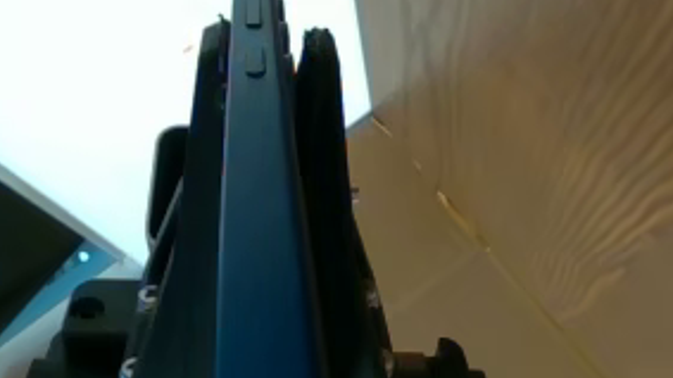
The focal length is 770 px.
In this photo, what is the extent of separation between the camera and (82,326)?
0.17 metres

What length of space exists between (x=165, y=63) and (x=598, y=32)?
0.37 metres

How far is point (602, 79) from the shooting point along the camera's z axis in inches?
18.35

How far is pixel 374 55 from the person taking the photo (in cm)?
83.7

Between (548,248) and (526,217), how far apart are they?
3.5 cm

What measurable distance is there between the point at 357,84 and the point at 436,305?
27.8 centimetres

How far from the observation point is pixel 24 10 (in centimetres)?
51.6

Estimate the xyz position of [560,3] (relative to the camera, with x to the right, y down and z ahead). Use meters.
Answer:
(0.124, -0.104, 0.455)

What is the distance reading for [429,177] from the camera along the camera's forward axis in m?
0.97

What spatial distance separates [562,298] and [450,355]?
663 millimetres

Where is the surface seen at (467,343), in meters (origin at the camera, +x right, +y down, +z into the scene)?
(0.149, 0.180, 0.911)

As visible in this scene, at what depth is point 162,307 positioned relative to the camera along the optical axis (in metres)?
0.12

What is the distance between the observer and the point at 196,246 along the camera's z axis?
0.12 metres

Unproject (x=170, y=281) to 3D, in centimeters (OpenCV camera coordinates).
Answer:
(-2.6, 1.4, 11.8)

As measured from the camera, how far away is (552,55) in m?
0.50

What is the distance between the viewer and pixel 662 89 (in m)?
0.42

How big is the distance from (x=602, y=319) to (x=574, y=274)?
0.05 m
